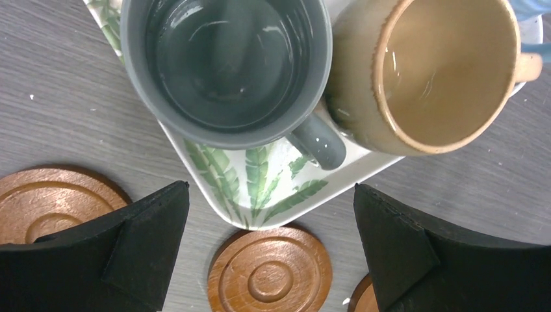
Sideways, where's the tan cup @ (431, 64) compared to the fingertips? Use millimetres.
right by 101mm

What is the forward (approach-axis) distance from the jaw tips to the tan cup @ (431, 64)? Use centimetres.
approximately 7.6cm

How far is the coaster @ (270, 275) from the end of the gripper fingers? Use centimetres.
approximately 12.5cm

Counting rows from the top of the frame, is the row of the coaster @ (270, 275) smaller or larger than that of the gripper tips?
larger

